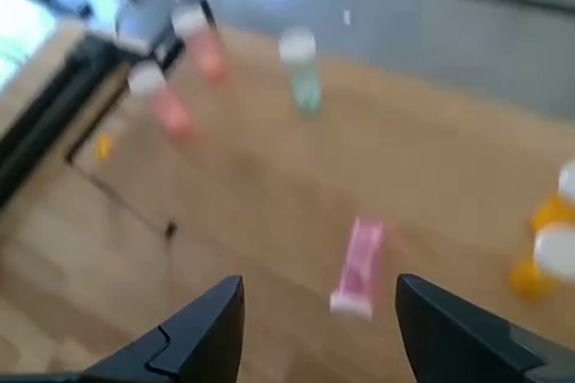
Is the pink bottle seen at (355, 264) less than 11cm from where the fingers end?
nope
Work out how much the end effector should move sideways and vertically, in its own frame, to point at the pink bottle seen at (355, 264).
3.4cm to the right, then 6.6cm down
